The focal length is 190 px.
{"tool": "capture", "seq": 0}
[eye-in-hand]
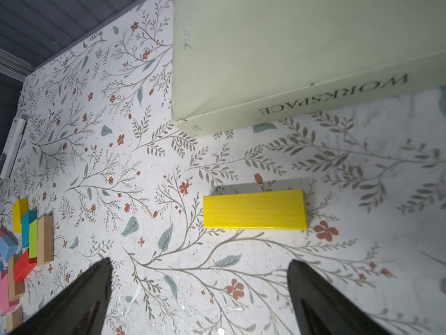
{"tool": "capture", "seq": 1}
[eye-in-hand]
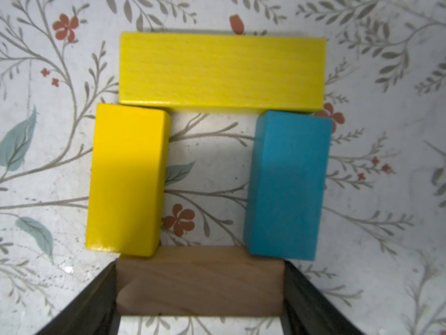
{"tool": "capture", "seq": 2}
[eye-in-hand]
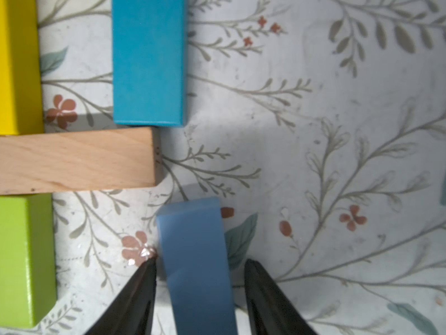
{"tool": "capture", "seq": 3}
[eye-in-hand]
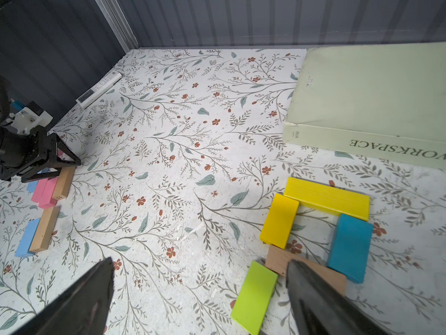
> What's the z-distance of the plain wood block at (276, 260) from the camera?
Approximately 0.223 m
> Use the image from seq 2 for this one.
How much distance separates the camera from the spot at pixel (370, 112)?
Approximately 0.097 m
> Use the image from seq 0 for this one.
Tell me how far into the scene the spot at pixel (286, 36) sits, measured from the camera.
Approximately 0.153 m
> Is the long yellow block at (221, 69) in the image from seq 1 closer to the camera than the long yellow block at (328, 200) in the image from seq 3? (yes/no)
Yes
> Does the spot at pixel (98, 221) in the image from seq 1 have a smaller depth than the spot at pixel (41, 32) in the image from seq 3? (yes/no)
Yes
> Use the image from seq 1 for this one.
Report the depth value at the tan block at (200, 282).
Approximately 0.082 m
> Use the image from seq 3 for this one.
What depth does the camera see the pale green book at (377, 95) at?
Approximately 0.279 m
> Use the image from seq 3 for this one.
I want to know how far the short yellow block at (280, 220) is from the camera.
Approximately 0.244 m
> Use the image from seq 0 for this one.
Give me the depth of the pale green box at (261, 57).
Approximately 0.159 m
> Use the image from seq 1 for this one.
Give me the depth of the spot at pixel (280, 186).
Approximately 0.086 m
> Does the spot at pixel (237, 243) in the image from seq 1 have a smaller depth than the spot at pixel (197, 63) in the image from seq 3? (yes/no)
Yes
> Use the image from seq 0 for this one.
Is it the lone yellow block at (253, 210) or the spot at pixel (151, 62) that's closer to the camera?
The lone yellow block at (253, 210)
